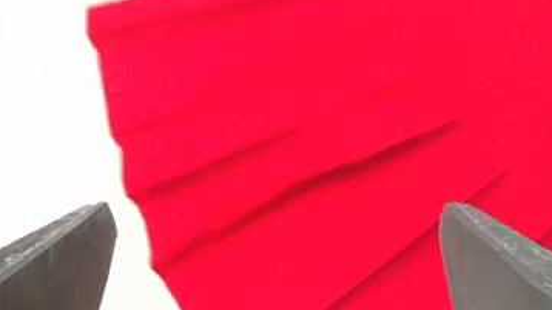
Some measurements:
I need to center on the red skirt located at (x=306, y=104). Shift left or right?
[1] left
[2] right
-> [2]
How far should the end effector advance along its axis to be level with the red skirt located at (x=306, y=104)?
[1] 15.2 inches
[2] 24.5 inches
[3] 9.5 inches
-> [3]
